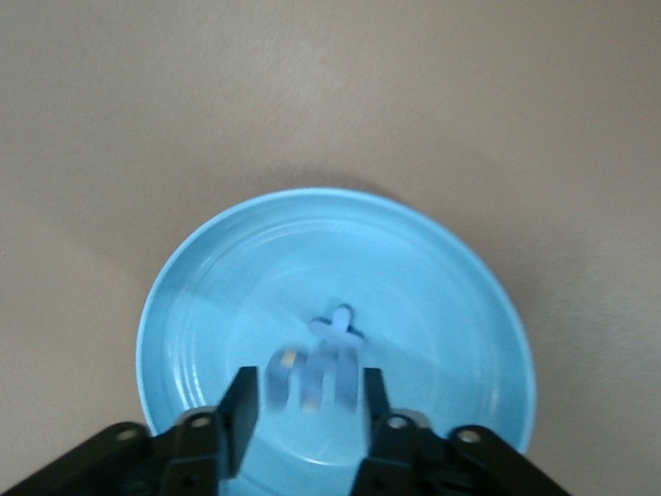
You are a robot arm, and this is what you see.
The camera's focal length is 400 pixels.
What depth does the camera see the surface at (356, 193) at? A rough figure will do.
7 inches
How far is the surface at (491, 360) from me, looking through this camera? A rough figure will do.
8 inches
What is the depth value of the surface at (56, 346)? A rough figure will do.
10 inches
What distance separates the surface at (403, 397) from the camera? A rough figure will do.
8 inches
Which is closer: the surface at (373, 142), the surface at (125, 314)?
The surface at (373, 142)
Roughly how far is the surface at (403, 397) from the surface at (56, 346) in the actual scene? A rough figure will do.
8 inches
At what distance from the camera does the surface at (99, 381) appear? A rough figure will do.
10 inches
Taking depth into account, what's the distance between the surface at (356, 193) and the surface at (99, 381)? A rough figure will do.
8 inches
